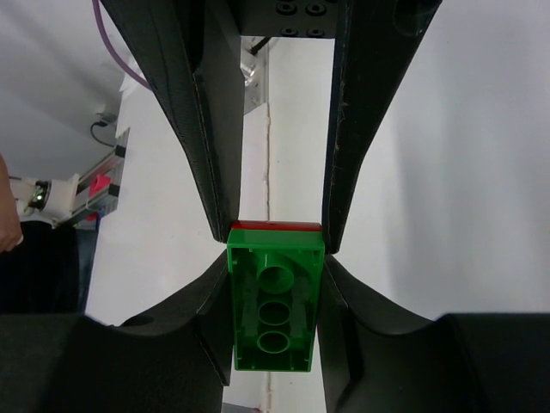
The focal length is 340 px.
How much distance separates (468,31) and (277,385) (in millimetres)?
415

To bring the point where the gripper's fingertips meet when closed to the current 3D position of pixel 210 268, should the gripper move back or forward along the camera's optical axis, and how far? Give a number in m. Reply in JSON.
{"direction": "back", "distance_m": 0.028}

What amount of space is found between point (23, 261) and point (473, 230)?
101.6 centimetres

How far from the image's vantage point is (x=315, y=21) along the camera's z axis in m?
0.120

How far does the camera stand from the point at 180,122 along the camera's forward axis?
0.091 m

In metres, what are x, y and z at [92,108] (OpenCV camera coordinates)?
(-0.718, -0.387, 1.274)

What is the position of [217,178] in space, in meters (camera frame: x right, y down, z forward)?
(-0.019, -0.010, 0.104)

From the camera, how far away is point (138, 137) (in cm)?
83.5

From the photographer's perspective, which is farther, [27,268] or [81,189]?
[81,189]

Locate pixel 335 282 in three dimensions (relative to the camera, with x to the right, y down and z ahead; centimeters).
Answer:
(1.7, 2.2, 10.4)

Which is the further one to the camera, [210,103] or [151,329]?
[210,103]

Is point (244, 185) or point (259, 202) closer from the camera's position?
point (259, 202)

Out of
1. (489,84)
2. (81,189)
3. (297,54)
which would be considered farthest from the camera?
(81,189)

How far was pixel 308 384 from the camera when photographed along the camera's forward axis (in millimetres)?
348

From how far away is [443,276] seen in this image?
0.937 ft

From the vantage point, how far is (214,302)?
0.091 m

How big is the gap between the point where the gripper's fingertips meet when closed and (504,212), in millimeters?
216

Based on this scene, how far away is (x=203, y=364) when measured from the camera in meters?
0.078

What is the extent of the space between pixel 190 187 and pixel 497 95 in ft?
1.538

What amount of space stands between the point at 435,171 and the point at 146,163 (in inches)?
25.07

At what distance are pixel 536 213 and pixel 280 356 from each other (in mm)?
231

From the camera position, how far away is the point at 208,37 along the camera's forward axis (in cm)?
8.4

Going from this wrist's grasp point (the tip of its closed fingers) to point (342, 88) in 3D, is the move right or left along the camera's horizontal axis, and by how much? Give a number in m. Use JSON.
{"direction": "right", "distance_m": 0.017}

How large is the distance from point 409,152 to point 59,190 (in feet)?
3.383

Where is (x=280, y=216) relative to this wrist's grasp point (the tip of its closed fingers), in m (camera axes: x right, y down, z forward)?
(0.002, -0.014, 0.286)

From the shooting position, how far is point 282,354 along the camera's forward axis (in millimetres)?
137

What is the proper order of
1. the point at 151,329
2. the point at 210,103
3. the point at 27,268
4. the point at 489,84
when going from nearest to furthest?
the point at 151,329 < the point at 210,103 < the point at 489,84 < the point at 27,268
